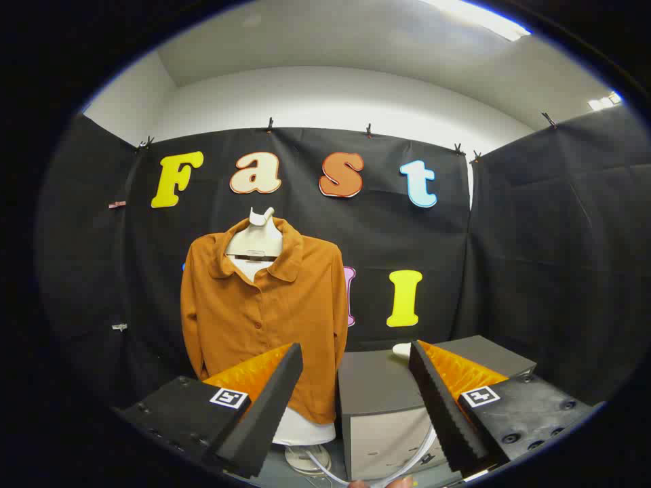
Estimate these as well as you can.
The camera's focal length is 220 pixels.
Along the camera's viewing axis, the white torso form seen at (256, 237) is 53.4 centimetres out.
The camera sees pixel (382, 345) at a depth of 95.1 centimetres.
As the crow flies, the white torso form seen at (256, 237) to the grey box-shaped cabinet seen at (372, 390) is 50.6 centimetres.
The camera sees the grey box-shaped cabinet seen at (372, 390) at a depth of 40.1 centimetres.
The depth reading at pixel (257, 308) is 49.2 centimetres.
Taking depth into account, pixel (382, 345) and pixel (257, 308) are 74.4 centimetres apart.
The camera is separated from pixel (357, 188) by 97.0 centimetres.
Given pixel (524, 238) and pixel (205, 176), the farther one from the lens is pixel (205, 176).
